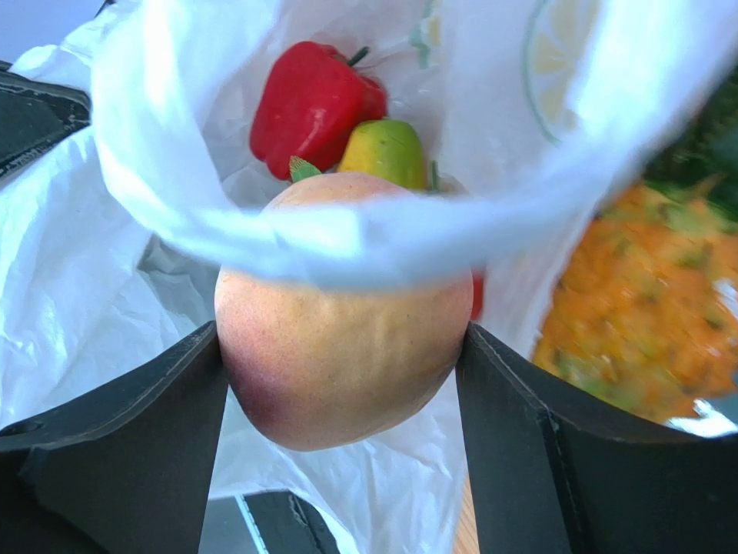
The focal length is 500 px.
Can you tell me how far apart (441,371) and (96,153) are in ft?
0.49

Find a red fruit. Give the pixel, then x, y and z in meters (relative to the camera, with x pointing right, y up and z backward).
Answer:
(310, 104), at (-0.036, 0.108, -0.307)

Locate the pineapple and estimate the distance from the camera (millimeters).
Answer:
[663,278], 187 millimeters

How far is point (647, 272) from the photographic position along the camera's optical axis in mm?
189

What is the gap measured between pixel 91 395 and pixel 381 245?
0.07m

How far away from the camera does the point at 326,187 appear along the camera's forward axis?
0.12m

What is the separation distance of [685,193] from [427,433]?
0.481 feet

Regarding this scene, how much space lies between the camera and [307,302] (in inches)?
4.25

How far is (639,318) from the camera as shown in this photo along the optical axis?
0.19 meters

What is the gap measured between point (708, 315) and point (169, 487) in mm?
189

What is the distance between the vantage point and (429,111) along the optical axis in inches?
13.20

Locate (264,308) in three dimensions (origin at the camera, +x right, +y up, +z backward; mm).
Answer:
(-23, -7, -109)

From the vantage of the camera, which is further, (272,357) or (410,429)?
(410,429)

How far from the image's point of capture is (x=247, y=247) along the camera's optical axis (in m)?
0.11

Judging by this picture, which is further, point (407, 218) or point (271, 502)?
point (271, 502)

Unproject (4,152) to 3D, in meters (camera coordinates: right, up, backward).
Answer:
(-0.132, 0.045, -0.170)

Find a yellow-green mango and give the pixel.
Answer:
[382, 150]

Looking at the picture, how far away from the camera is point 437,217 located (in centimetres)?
11.8

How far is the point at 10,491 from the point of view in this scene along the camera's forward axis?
50 mm
